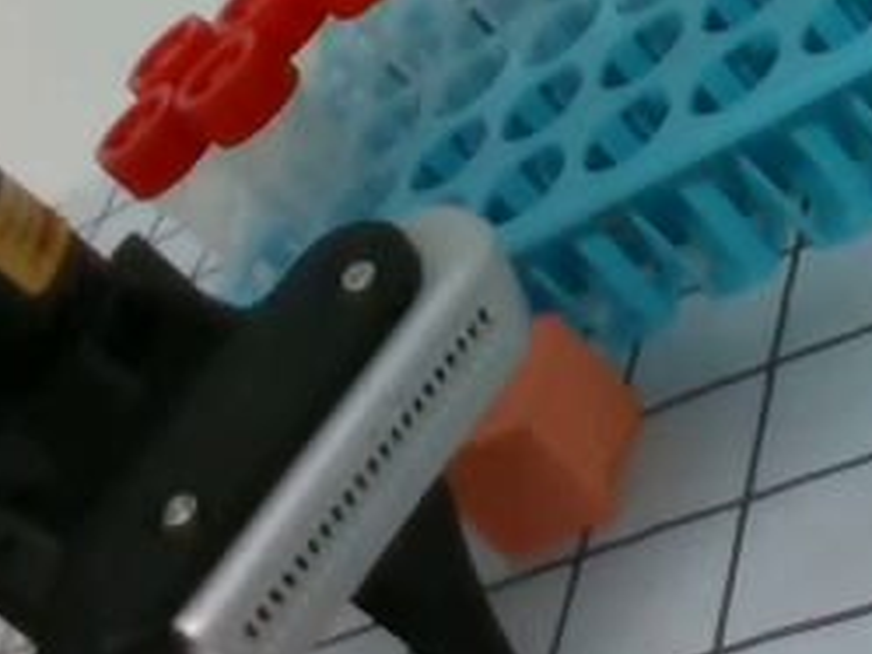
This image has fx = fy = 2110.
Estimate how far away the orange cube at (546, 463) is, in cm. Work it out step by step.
Actual span ≈ 4.8 cm
Edges: (495, 551), (607, 361)
Span in the image = √((607 − 495)² + (551 − 361)²) = 221 px
Depth = focal length × actual span ÷ span in the image = 2110 × 4.8 ÷ 221 = 45.8 cm
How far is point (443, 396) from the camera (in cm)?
33.4
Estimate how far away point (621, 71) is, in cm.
50.1
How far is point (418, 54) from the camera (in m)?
0.538
